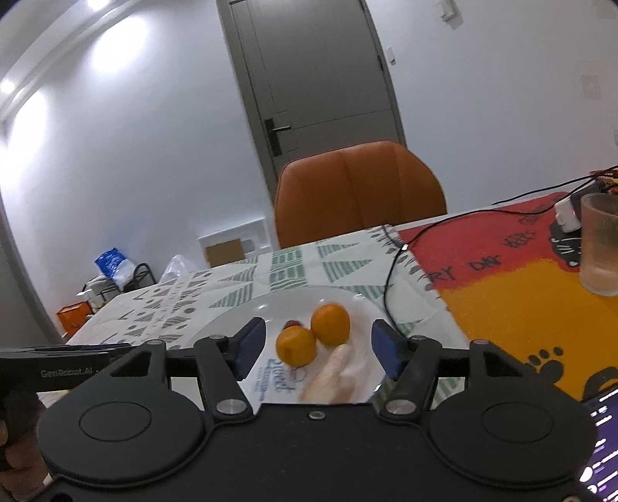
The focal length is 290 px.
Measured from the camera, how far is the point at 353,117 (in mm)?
1566

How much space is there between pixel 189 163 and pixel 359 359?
174.0cm

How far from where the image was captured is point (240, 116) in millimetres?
1531

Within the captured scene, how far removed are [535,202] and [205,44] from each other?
6.134ft

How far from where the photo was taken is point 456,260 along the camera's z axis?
0.37 metres

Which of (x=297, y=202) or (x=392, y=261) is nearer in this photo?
(x=392, y=261)

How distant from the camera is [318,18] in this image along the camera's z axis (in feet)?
4.34

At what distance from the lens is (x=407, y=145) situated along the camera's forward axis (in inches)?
64.31

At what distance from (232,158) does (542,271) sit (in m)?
1.67

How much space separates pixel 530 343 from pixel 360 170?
0.69m

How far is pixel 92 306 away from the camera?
1.73m

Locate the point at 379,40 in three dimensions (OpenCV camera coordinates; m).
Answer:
(0.381, -1.315, 1.376)

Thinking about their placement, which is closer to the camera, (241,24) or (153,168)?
(241,24)

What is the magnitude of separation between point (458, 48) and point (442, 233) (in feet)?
2.64

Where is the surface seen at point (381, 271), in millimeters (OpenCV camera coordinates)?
(87, 22, 387)

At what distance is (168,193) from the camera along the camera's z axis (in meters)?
1.66

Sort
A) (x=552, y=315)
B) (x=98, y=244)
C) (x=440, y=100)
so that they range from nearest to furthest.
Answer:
1. (x=552, y=315)
2. (x=440, y=100)
3. (x=98, y=244)

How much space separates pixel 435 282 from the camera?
1.118ft

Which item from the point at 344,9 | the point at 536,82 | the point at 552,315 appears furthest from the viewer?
the point at 344,9

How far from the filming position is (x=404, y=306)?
0.978 ft

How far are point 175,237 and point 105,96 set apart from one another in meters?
1.18

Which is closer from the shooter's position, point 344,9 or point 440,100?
point 440,100

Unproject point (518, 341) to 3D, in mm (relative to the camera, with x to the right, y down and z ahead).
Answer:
(186, 80, 211)
